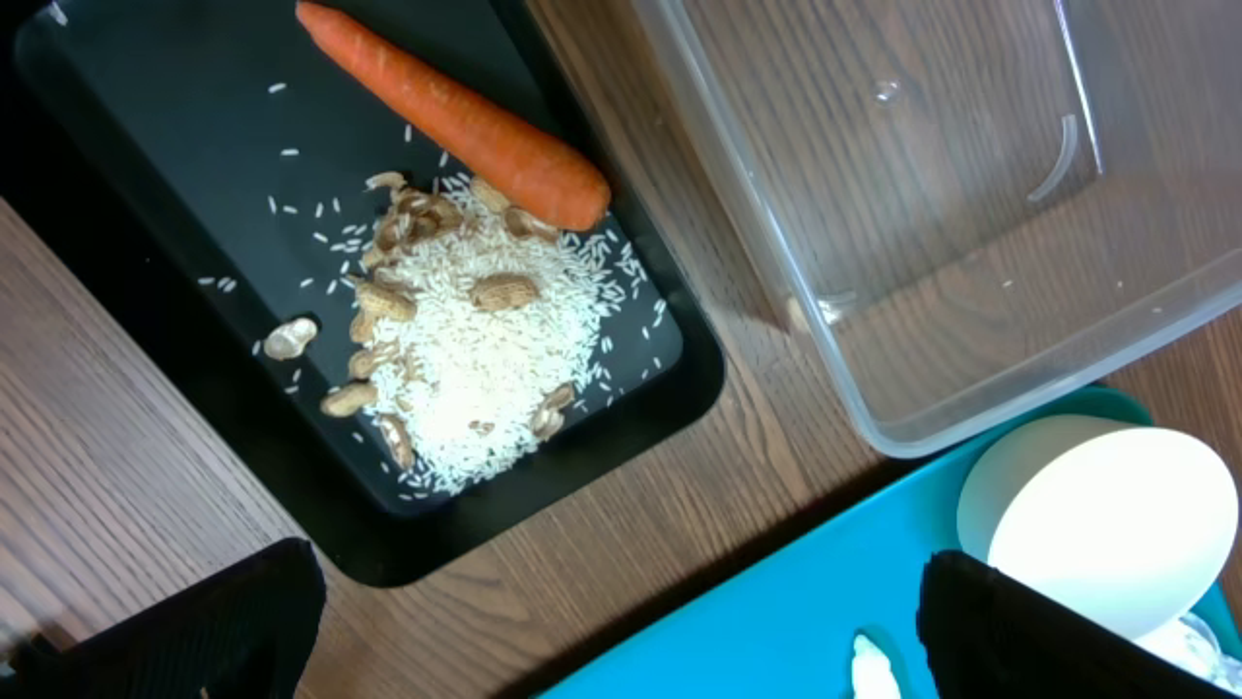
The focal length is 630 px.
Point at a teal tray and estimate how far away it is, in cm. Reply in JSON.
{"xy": [757, 641], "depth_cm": 34.5}
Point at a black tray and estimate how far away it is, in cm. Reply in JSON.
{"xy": [152, 74], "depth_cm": 24.0}
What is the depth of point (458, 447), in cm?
29.0
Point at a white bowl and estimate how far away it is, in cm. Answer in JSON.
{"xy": [1097, 507], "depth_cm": 28.6}
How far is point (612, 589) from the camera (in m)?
0.328
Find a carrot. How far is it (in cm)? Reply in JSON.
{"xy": [540, 173], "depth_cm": 23.7}
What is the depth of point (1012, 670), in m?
0.075
